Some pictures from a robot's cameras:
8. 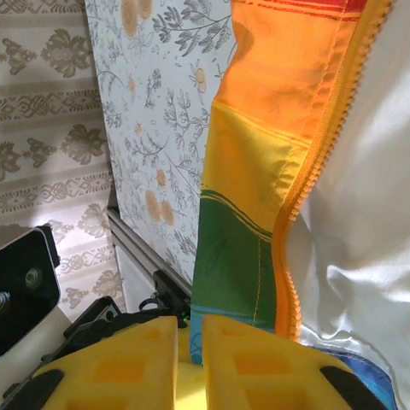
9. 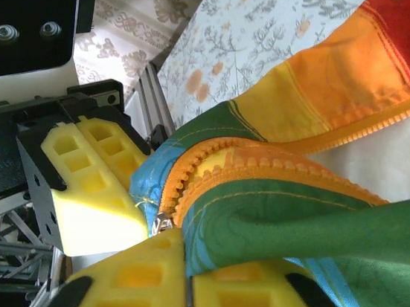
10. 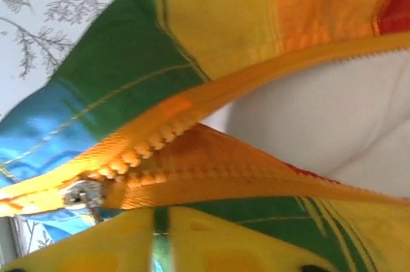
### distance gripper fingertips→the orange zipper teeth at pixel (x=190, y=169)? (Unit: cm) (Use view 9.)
2.4cm

